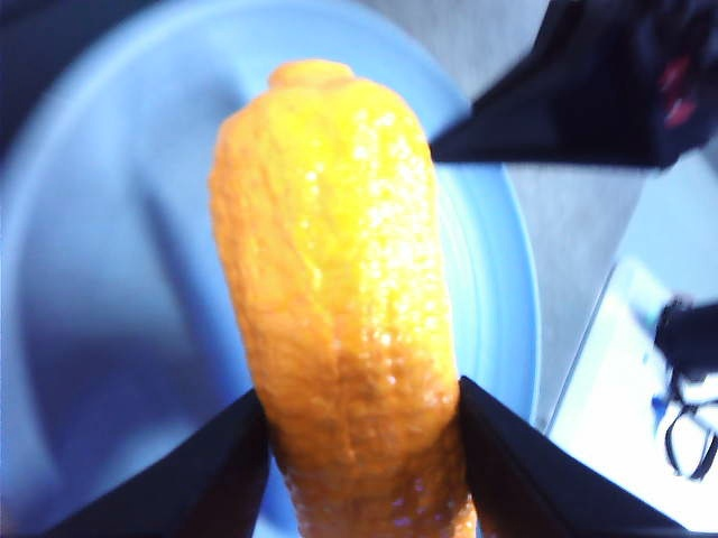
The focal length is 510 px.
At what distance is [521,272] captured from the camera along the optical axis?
34.9cm

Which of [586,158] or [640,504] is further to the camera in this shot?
[586,158]

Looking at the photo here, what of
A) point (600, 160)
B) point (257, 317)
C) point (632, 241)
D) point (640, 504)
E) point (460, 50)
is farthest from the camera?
point (632, 241)

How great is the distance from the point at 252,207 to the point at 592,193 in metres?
0.43

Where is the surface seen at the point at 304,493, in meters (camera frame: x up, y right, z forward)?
(-0.045, -0.013, 0.103)

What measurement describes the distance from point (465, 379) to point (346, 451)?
36 mm

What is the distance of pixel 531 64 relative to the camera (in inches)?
7.24

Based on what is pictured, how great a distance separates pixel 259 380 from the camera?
0.325 feet

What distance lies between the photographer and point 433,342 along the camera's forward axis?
0.321ft

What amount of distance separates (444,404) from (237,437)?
4.0 cm

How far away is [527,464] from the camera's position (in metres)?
0.08

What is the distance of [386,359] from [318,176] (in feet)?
0.12

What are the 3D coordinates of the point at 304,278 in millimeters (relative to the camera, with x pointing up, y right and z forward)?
(-2, -11, 89)

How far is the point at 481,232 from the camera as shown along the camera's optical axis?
1.050 ft

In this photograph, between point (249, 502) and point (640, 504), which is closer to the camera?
point (640, 504)

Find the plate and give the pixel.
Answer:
(101, 280)

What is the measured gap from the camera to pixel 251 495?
10.2cm

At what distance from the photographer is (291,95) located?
0.09 m

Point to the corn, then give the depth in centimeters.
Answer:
[337,303], 9.0 centimeters
